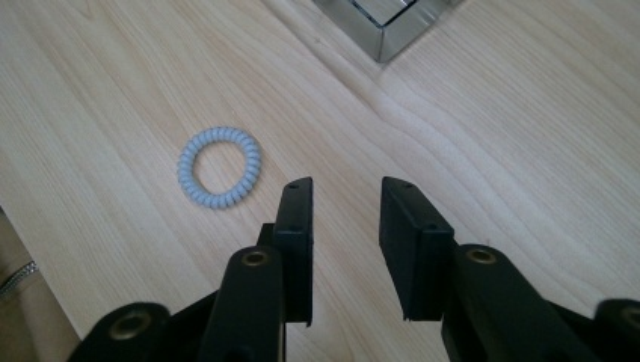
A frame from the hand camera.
[INFO] further back: the spot at (299, 279) or the spot at (361, 130): spot at (361, 130)
[INFO] the spot at (133, 257) / the spot at (280, 248) distance (centimeters): 17.0
[INFO] measured depth of the spot at (375, 82) (centimeters): 21.1
[INFO] depth separation the spot at (280, 248) to the spot at (133, 257) (centimeters): 12.8
